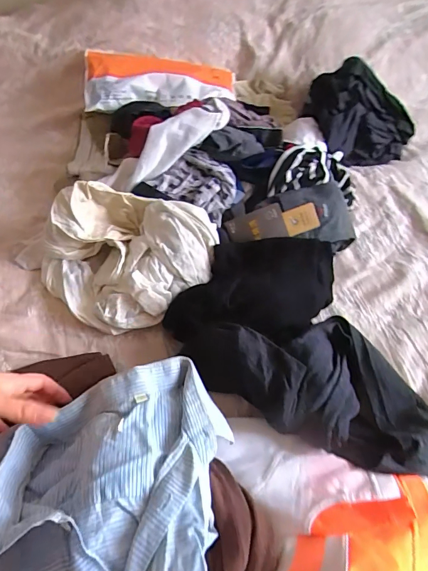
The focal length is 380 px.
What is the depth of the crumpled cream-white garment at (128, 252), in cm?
51.1
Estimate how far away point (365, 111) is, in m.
0.636
